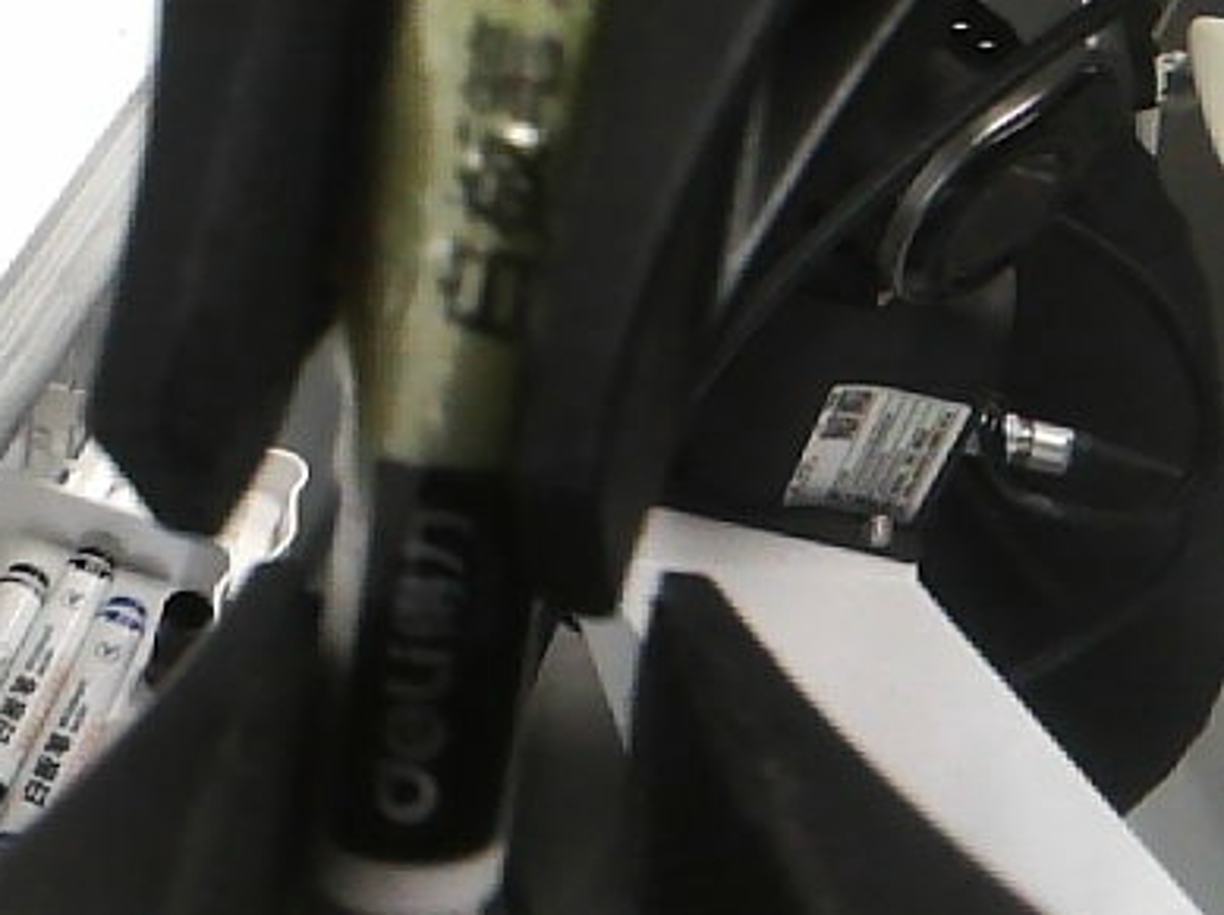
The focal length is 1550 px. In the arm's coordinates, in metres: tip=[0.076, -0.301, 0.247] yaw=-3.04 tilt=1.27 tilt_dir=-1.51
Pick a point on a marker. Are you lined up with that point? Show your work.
Marker: at (489, 121)
Going straight down, the gripper lands at: (484, 683)
Offset right in the image ≈ -0.008 m
Offset up in the image ≈ 0.005 m
Image right, in the arm's axes = (cos(yaw), sin(yaw)) = (cos(-3.04), sin(-3.04)) = (-0.995, -0.101)
Image up, in the arm's axes = (-sin(yaw), cos(yaw)) = (0.101, -0.995)
Move = offset right * image right + offset up * image up = -0.008 * (-0.995, -0.101) + 0.005 * (0.101, -0.995) = (0.008, -0.004) m
Goal = tip + move = (0.076, -0.301) + (0.008, -0.004) = (0.084, -0.305) m
Length of the move = sqrt(0.008^2 + (-0.004)^2) = 0.009 m
Lined up (within 0.02 m)? 0.009 < 0.02, so yes
